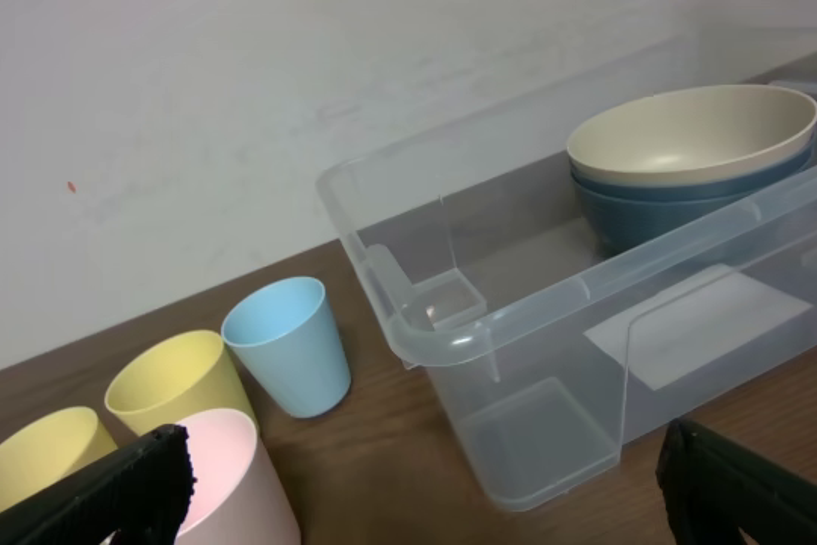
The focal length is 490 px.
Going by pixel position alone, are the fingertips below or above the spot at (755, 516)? above
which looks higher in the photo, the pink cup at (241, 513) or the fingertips the fingertips
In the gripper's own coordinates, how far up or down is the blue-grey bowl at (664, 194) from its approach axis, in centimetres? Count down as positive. 2.3
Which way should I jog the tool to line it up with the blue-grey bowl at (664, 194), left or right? right
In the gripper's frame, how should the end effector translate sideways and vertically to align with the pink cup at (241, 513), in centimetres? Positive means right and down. (-7.7, 12.0)
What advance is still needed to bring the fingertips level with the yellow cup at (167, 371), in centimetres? 20.8
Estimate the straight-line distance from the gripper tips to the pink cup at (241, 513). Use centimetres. 16.3
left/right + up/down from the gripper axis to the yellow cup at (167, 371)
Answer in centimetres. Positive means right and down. (-17.5, 14.2)
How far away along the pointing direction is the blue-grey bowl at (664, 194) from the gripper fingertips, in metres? 0.243
